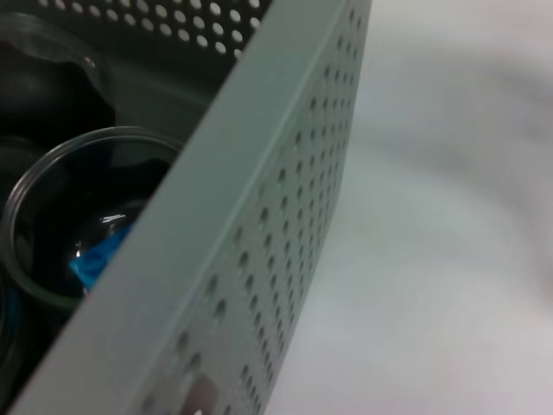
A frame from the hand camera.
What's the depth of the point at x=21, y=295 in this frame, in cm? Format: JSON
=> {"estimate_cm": 18.1}
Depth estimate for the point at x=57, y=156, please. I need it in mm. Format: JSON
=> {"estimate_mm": 196}
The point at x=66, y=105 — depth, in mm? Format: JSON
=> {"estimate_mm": 206}
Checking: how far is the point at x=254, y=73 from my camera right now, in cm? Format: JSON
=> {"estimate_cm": 7.3}
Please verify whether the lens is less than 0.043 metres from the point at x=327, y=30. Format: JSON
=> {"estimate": false}
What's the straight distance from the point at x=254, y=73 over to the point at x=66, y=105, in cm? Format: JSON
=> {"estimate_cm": 15.4}
